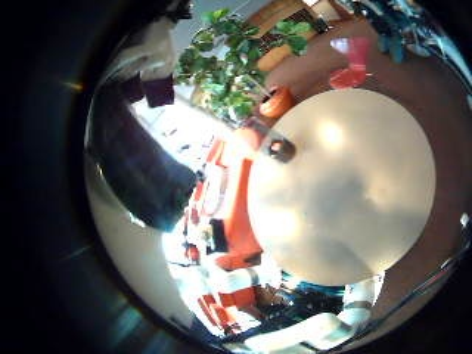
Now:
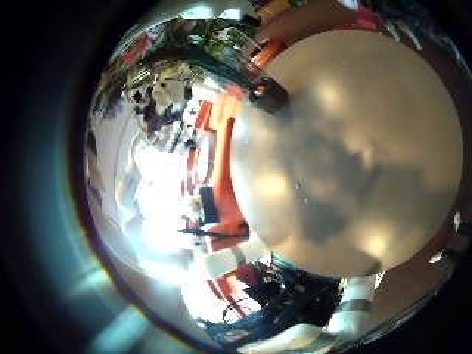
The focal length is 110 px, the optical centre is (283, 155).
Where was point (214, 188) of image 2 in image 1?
[226, 220]
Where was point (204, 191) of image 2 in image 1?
[214, 222]
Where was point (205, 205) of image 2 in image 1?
[215, 235]
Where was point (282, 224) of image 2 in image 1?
[293, 247]
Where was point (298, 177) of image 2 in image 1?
[305, 210]
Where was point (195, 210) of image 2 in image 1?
[203, 238]
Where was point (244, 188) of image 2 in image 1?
[260, 219]
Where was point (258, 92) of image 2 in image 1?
[275, 147]
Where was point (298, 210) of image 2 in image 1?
[306, 234]
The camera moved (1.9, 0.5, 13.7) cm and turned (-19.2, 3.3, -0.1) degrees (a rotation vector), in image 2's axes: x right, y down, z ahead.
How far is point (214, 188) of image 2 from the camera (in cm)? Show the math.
Match in image 1: (226, 220)
Lens distortion: too large to triangulate
Depth ~ 94.1 cm
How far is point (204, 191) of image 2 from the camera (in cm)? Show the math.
Match in image 1: (214, 222)
Lens distortion: too large to triangulate
Depth ~ 91.0 cm
